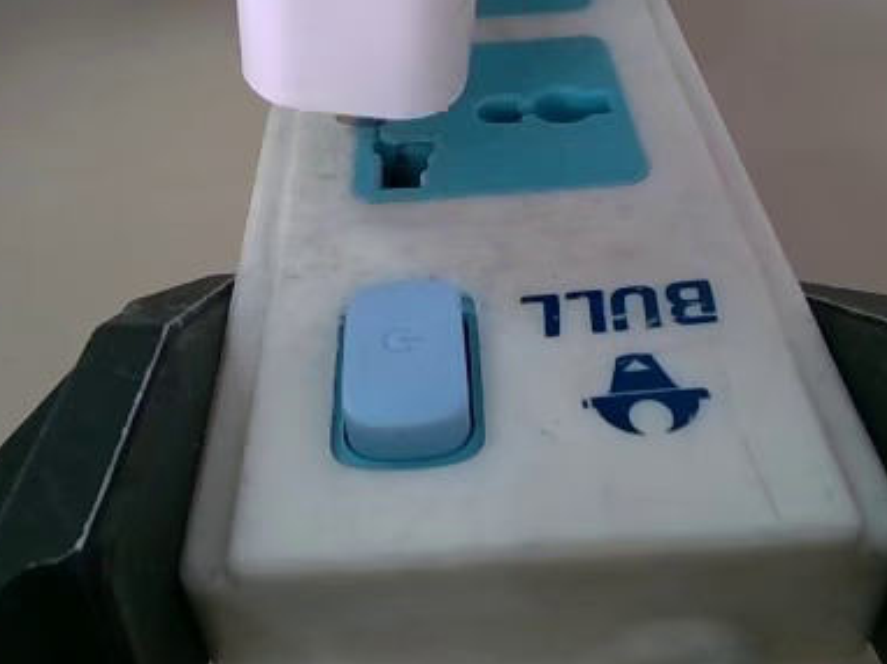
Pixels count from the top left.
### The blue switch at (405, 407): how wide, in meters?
roughly 0.011 m

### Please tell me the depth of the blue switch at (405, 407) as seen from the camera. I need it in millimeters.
roughly 73 mm

